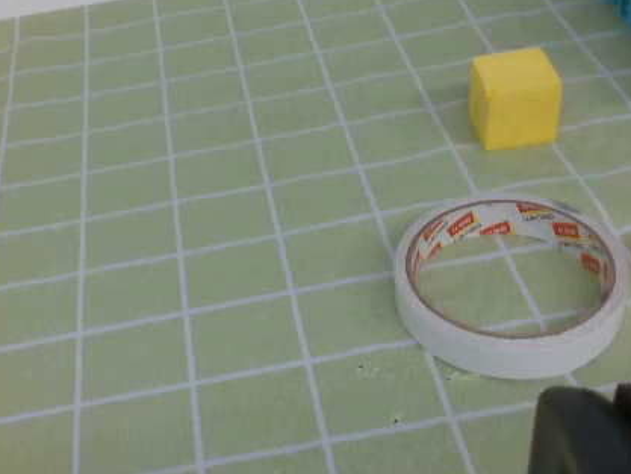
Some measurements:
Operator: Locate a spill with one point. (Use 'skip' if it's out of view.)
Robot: skip
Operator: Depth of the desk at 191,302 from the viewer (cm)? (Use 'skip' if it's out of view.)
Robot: 43.6 cm
